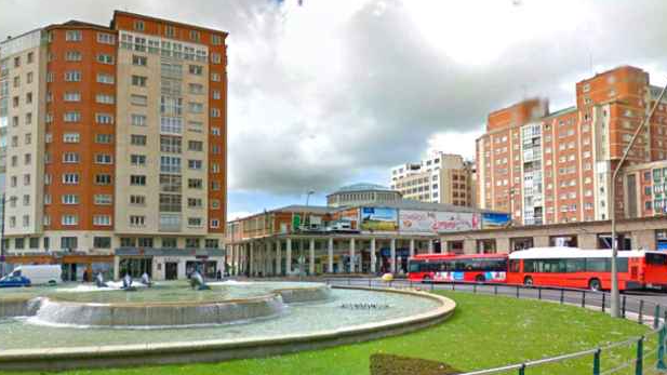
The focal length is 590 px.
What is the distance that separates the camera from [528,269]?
166 ft

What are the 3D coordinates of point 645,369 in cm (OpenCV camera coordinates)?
(674, 392, 1278)

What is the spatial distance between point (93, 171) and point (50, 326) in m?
58.6

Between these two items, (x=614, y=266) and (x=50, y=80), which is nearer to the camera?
(x=614, y=266)

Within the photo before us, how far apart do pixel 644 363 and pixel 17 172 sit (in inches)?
3140

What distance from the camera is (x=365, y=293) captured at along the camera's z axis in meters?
38.6

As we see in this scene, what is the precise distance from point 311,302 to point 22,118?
6283 centimetres

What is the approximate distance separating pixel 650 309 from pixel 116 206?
6419cm

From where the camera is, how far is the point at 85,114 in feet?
248

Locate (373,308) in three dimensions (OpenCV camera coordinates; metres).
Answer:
(1.83, 5.54, 27.11)

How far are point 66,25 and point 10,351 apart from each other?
243 ft

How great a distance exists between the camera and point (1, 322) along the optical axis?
73.9 ft

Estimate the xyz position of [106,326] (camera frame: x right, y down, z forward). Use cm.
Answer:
(-782, 481, 2044)

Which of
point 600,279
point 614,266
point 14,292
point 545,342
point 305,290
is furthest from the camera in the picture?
point 600,279

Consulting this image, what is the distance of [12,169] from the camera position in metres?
77.6

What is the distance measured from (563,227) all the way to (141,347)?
201 ft

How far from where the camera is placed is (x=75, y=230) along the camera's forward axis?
2899 inches

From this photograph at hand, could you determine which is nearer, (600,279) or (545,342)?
(545,342)

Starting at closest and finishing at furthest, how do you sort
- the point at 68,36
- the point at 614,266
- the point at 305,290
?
the point at 614,266
the point at 305,290
the point at 68,36

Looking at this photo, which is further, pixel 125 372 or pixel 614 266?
pixel 614 266

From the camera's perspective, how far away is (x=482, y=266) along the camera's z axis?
5520 cm

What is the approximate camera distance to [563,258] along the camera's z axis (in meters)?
47.0

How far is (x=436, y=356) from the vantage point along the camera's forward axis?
1438cm
